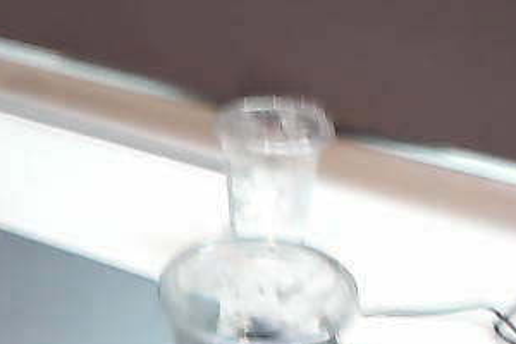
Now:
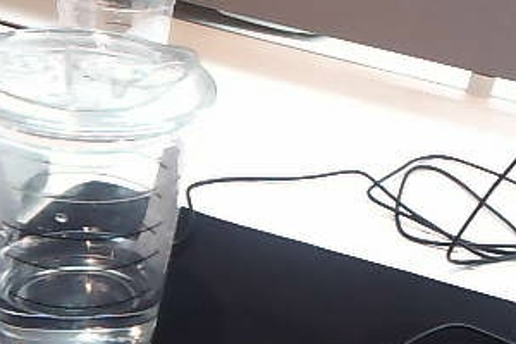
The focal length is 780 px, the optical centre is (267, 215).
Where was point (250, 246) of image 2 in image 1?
out of view
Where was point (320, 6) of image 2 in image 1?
[453, 129]
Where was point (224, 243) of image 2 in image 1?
out of view
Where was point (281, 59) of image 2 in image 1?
[413, 177]
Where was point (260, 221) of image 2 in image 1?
out of view
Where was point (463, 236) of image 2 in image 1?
out of view
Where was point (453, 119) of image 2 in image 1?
out of view
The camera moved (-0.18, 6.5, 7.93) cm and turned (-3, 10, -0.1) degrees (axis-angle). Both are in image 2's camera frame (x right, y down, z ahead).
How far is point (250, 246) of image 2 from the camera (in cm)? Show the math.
Match in image 1: out of view, so can't triangulate
Depth ~ 42.3 cm
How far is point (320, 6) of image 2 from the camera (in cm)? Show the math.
Match in image 1: (453, 129)
Lens distortion: small
Without the rotation = (453, 129) rotated by (3, -10, 0.1) degrees = (314, 90)
Parallax in y = 90 - 6 = 84 px
Pixels from centre = 90 - 215 = -125 px
Depth = (focal length * move down - pixels from centre * move ahead) / parallax = (780 * 6.5 - (-125) * 7.93) / 84 = (5070 - (-991.25)) / 84 = 6061.25 / 84 = 72.2 cm
